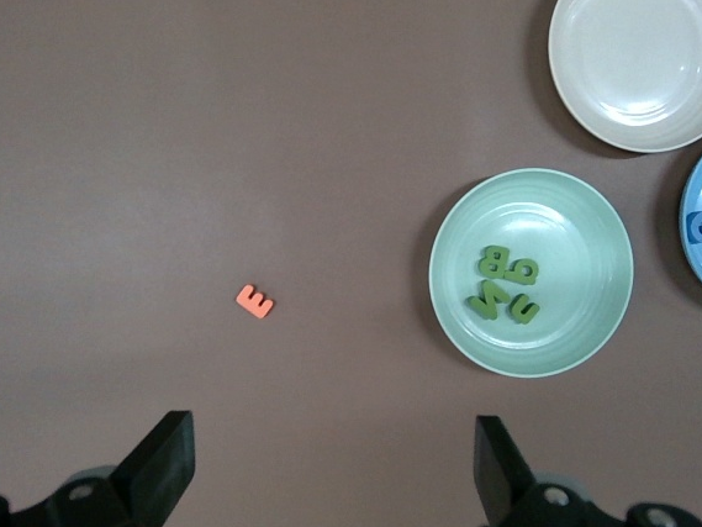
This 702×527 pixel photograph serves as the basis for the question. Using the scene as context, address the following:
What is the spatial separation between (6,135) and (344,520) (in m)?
0.495

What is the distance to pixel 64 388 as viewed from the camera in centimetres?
46.9

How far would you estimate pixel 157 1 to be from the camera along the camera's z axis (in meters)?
0.446

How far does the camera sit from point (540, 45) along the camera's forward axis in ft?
1.503

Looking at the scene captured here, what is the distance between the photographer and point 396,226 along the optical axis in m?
0.466

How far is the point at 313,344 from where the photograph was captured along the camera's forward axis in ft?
1.549

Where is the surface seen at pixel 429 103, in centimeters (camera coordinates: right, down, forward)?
(7.7, -15.6, 45.9)

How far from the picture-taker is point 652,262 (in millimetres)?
475

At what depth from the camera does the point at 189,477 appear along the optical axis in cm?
15.1

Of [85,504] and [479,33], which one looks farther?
[479,33]

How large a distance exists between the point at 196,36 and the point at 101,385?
1.137 ft

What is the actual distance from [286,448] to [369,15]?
0.430 meters

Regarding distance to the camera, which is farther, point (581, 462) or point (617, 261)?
point (581, 462)

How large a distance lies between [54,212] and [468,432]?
1.496ft

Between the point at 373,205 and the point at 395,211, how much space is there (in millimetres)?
22

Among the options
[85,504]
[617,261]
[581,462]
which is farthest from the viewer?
[581,462]

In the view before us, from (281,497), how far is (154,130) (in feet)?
1.247

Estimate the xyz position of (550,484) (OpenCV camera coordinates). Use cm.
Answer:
(4.6, 5.1, 11.0)

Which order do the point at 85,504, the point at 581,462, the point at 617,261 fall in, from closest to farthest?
the point at 85,504 < the point at 617,261 < the point at 581,462

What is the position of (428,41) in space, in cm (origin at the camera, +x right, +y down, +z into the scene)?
(7.5, -21.4, 45.5)

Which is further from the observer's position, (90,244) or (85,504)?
(90,244)

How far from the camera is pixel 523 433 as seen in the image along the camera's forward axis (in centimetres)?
48.4

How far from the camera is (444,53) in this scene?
1.496 ft
